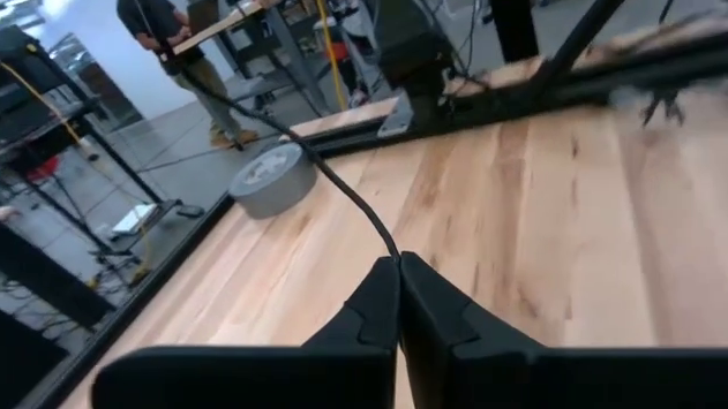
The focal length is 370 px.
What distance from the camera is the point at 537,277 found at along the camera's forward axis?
29.4 cm

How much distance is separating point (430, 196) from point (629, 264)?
210mm

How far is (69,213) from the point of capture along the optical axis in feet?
7.892

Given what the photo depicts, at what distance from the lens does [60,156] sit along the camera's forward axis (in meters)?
2.303

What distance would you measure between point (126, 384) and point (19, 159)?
2796mm

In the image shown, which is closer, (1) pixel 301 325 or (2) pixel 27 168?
(1) pixel 301 325

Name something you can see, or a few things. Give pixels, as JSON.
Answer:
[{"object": "strand", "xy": [357, 201]}, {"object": "cord", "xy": [378, 226]}]

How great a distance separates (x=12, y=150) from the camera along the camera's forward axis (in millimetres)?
2026

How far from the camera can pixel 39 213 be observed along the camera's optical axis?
352.1cm

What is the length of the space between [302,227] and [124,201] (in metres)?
3.365

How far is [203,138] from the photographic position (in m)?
4.093

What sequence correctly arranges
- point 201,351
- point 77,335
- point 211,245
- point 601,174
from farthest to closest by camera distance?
point 77,335
point 211,245
point 601,174
point 201,351

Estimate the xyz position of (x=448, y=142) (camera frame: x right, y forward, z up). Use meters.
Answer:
(0.115, 0.511, 0.085)

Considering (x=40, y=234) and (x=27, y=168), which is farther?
(x=40, y=234)

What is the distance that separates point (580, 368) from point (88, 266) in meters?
3.354

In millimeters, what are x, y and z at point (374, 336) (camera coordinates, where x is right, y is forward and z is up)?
(2, 60, -21)

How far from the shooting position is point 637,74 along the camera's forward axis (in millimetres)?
415

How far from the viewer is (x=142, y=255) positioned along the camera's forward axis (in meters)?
2.524
